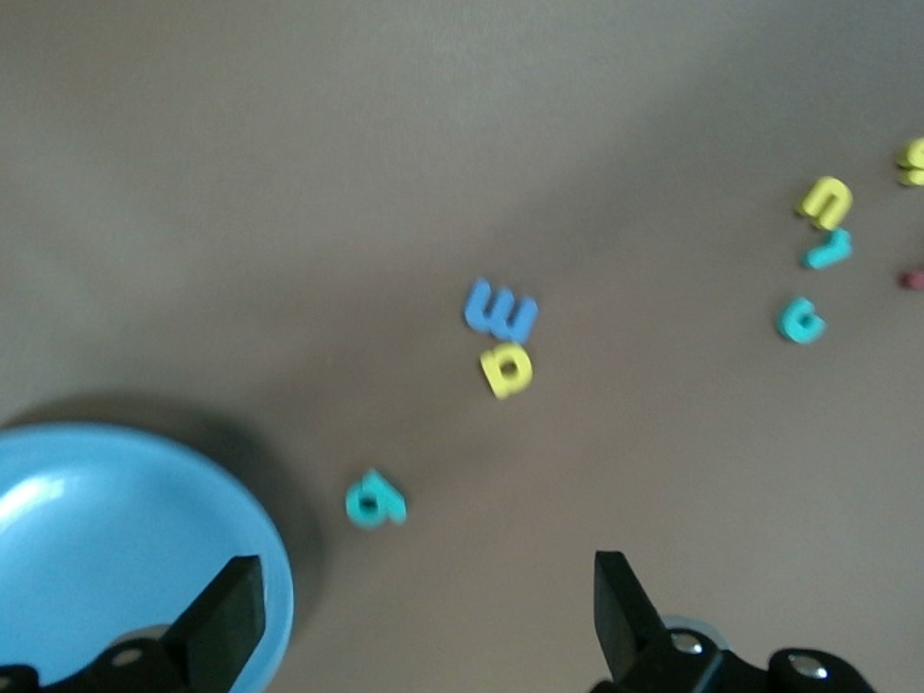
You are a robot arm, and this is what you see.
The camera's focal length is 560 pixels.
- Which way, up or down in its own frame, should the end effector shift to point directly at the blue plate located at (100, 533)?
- Down
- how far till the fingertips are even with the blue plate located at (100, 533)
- 123 mm
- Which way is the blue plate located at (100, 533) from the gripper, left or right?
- Left
